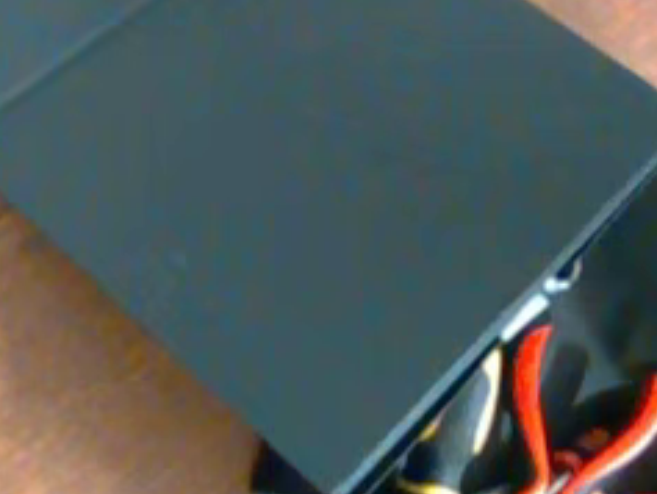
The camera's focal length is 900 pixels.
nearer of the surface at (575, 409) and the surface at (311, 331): The surface at (311, 331)
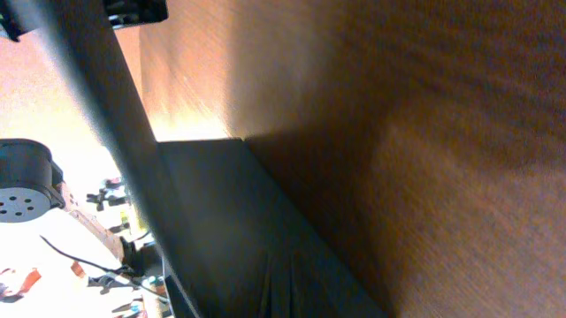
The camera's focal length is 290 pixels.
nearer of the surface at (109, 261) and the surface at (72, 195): The surface at (72, 195)
